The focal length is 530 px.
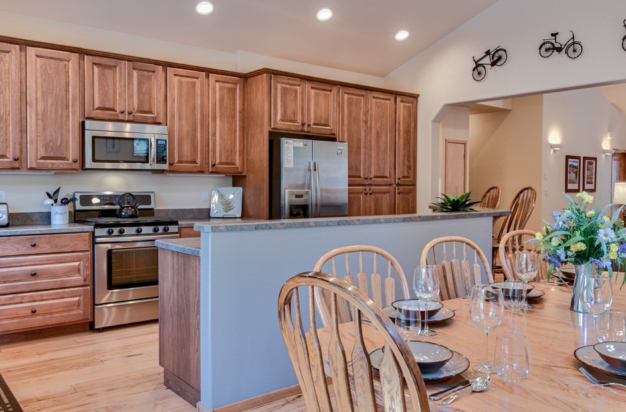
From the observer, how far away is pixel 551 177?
8.21 m

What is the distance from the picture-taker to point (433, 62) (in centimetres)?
607

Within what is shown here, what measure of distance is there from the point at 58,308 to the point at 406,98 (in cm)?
422

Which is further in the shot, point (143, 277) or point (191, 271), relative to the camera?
point (143, 277)

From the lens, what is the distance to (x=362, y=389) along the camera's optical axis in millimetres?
1057

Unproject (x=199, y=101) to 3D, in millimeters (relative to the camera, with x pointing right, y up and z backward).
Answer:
(-1027, 954, -4834)

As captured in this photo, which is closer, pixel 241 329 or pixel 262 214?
pixel 241 329

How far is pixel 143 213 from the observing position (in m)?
4.78

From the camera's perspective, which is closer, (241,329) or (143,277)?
(241,329)

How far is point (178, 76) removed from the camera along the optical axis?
469cm

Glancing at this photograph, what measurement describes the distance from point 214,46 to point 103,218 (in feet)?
6.64

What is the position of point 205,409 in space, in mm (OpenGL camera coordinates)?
(-519, -986, -2604)

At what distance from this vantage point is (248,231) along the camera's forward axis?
267 centimetres

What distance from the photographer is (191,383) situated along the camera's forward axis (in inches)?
109

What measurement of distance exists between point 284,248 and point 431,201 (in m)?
3.82

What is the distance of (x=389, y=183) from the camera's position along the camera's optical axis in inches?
239

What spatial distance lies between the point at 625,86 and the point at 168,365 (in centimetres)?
974

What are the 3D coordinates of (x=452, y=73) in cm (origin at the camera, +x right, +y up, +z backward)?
(156, 148, -590)

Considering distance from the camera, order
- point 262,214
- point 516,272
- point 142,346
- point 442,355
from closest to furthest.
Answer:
point 442,355, point 516,272, point 142,346, point 262,214

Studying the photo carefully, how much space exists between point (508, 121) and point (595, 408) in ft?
26.4

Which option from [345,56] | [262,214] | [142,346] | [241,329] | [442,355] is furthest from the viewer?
[345,56]

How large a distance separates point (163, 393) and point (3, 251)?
169 cm

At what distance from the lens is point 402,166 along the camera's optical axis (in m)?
6.18
